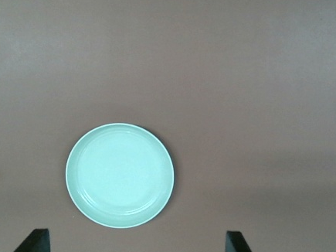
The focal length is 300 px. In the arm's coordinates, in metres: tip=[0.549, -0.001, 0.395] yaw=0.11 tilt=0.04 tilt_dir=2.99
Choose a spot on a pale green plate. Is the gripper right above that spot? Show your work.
Pale green plate: at (120, 175)
Spot straight below the gripper: (160, 137)
Error right in the image ≈ -0.077 m
Error up in the image ≈ -0.071 m
Image right, in the arm's axes = (cos(yaw), sin(yaw)) = (cos(0.11), sin(0.11)) = (0.994, 0.110)
Image up, in the arm's axes = (-sin(yaw), cos(yaw)) = (-0.110, 0.994)
Move = error right × image right + error up × image up = -0.077 × (0.994, 0.110) + (-0.071) × (-0.110, 0.994) = (-0.069, -0.079) m
Goal = tip + move = (0.549, -0.001) + (-0.069, -0.079) = (0.480, -0.080) m
Length of the move = √((-0.069)² + (-0.079)²) = 0.105 m
Lined up (within 0.02 m)? 0.105 ≥ 0.02, so no
